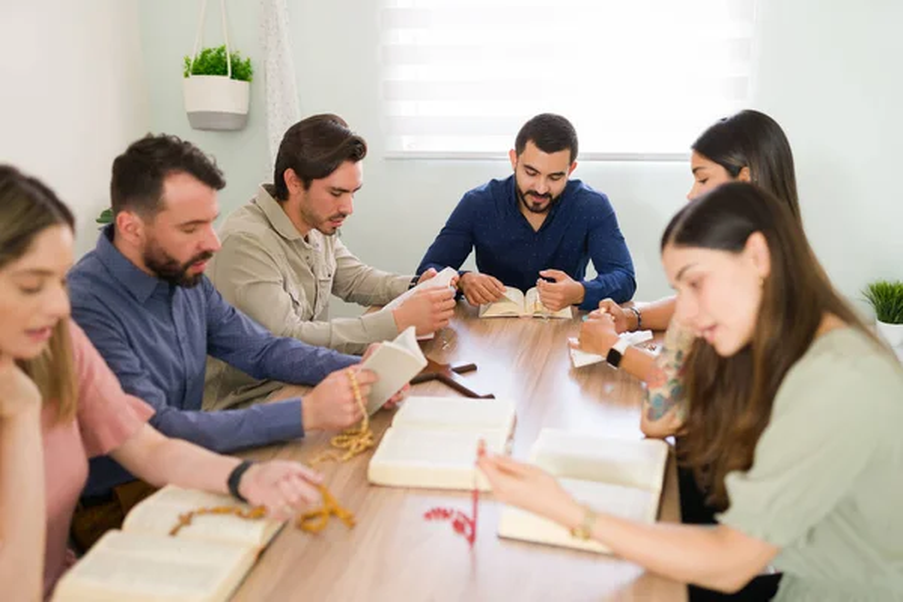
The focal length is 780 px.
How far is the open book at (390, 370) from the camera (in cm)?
154.3
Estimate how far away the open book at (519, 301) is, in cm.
235.7
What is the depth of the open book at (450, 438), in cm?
142.1
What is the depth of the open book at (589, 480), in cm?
131.0
